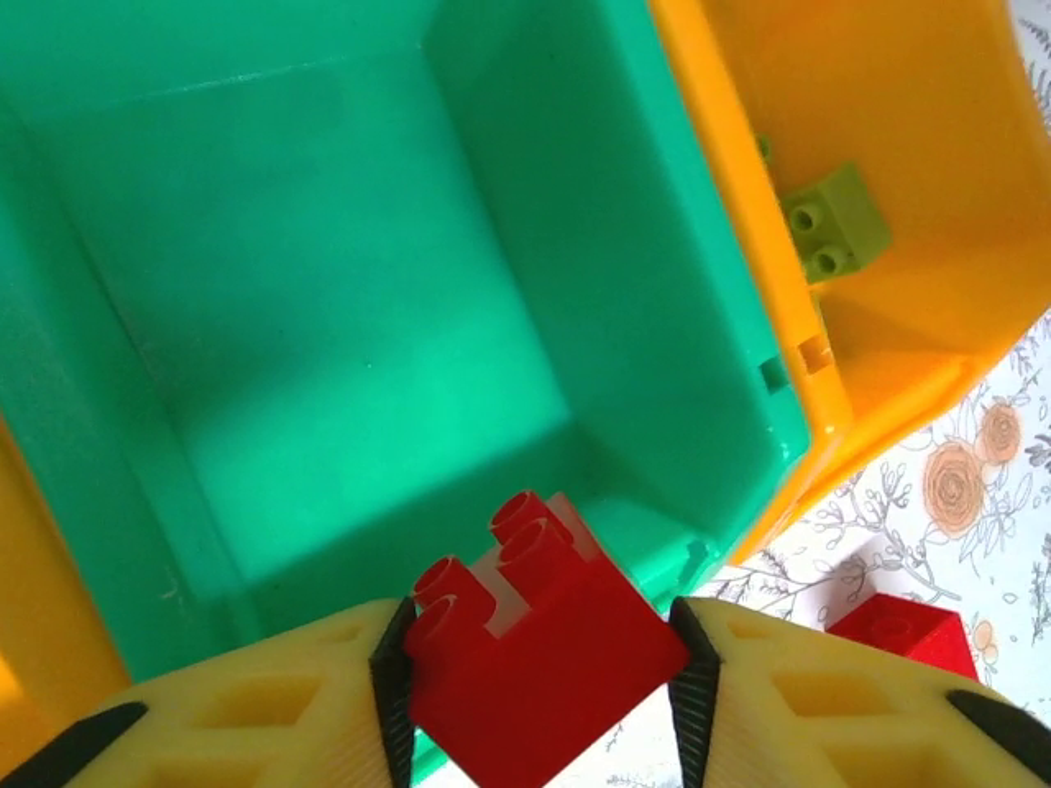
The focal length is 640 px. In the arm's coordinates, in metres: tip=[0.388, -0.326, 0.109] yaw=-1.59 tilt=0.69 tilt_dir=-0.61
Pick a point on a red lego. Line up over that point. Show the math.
Red lego: at (534, 644)
Spot straight below the gripper: (543, 629)
Error right in the picture ≈ -0.007 m
Error up in the picture ≈ 0.001 m
Picture right, in the arm's axes = (cos(yaw), sin(yaw)) = (cos(-1.59), sin(-1.59)) = (-0.019, -1.000)
Picture up, in the arm's axes = (-sin(yaw), cos(yaw)) = (1.000, -0.019)
Move = error right × picture right + error up × picture up = -0.007 × (-0.019, -1.000) + 0.001 × (1.000, -0.019) = (0.001, 0.007) m
Target = tip + move = (0.388, -0.326) + (0.001, 0.007) = (0.389, -0.319) m
Distance to move = √(0.001² + 0.007²) = 0.007 m
Lined up to begin with (within 0.02 m)? 0.007 < 0.02, so yes
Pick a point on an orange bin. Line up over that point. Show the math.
Orange bin: at (904, 89)
Spot straight below the gripper: (543, 629)
Error right in the picture ≈ 0.137 m
Error up in the picture ≈ 0.134 m
Picture right, in the arm's axes = (cos(yaw), sin(yaw)) = (cos(-1.59), sin(-1.59)) = (-0.019, -1.000)
Picture up, in the arm's axes = (-sin(yaw), cos(yaw)) = (1.000, -0.019)
Move = error right × picture right + error up × picture up = 0.137 × (-0.019, -1.000) + 0.134 × (1.000, -0.019) = (0.131, -0.140) m
Target = tip + move = (0.388, -0.326) + (0.131, -0.140) = (0.519, -0.466) m
Distance to move = √(0.131² + (-0.140)²) = 0.192 m
Lined up to begin with (within 0.02 m)? 0.192 ≥ 0.02, so no
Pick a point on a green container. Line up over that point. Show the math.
Green container: at (358, 271)
Spot straight below the gripper: (543, 629)
Error right in the picture ≈ -0.014 m
Error up in the picture ≈ 0.076 m
Picture right, in the arm's axes = (cos(yaw), sin(yaw)) = (cos(-1.59), sin(-1.59)) = (-0.019, -1.000)
Picture up, in the arm's axes = (-sin(yaw), cos(yaw)) = (1.000, -0.019)
Move = error right × picture right + error up × picture up = -0.014 × (-0.019, -1.000) + 0.076 × (1.000, -0.019) = (0.076, 0.013) m
Target = tip + move = (0.388, -0.326) + (0.076, 0.013) = (0.464, -0.313) m
Distance to move = √(0.076² + 0.013²) = 0.077 m
Lined up to begin with (within 0.02 m)? 0.077 ≥ 0.02, so no
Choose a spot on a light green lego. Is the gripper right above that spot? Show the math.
Light green lego: at (841, 233)
Spot straight below the gripper: (543, 629)
Error right in the picture ≈ 0.129 m
Error up in the picture ≈ 0.094 m
Picture right, in the arm's axes = (cos(yaw), sin(yaw)) = (cos(-1.59), sin(-1.59)) = (-0.019, -1.000)
Picture up, in the arm's axes = (-sin(yaw), cos(yaw)) = (1.000, -0.019)
Move = error right × picture right + error up × picture up = 0.129 × (-0.019, -1.000) + 0.094 × (1.000, -0.019) = (0.092, -0.131) m
Target = tip + move = (0.388, -0.326) + (0.092, -0.131) = (0.480, -0.457) m
Distance to move = √(0.092² + (-0.131)²) = 0.160 m
Lined up (within 0.02 m)? 0.160 ≥ 0.02, so no
